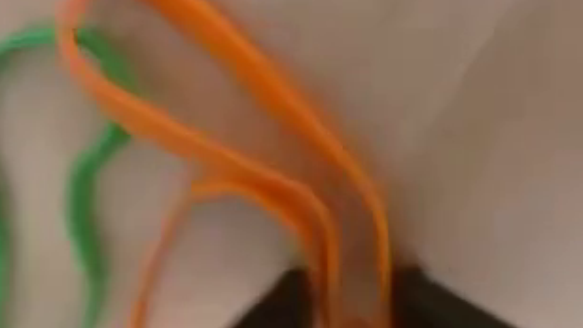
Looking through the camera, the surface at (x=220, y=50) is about 9.0 centimeters away.
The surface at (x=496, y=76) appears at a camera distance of 9.1 centimeters.
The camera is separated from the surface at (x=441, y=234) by 10.3 centimeters.
